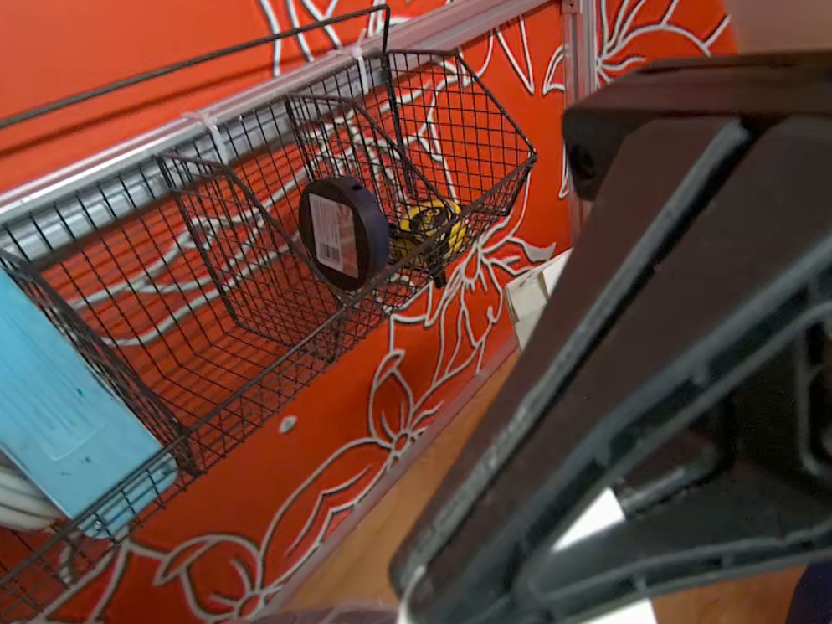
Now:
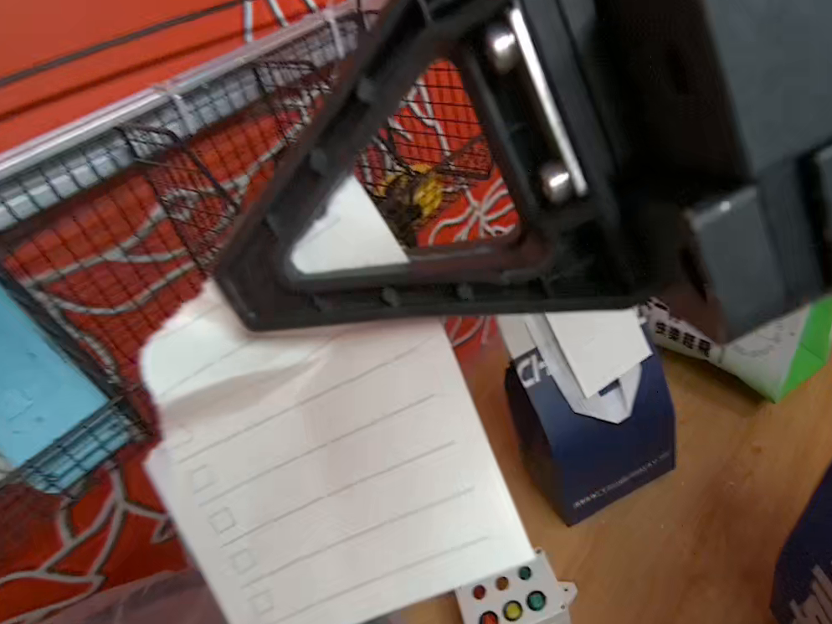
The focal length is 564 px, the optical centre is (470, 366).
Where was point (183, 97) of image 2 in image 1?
[219, 128]
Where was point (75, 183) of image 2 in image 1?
[110, 211]
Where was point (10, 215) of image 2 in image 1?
[44, 243]
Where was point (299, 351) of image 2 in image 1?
moved
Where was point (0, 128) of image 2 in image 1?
[32, 154]
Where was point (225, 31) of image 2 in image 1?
[256, 64]
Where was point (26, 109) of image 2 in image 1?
[59, 135]
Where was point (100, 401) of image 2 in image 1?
[155, 444]
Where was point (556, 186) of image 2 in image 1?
moved
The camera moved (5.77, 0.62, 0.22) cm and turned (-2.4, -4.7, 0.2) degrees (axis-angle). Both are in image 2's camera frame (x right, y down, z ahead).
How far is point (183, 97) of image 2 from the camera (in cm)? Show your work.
Match in image 1: (219, 128)
Lens distortion: small, but non-square pixels can throw off triangulation
Depth by eye ≈ 38.9 cm
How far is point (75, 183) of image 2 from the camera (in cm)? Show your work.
Match in image 1: (110, 211)
Lens distortion: small, but non-square pixels can throw off triangulation
Depth by eye ≈ 35.6 cm
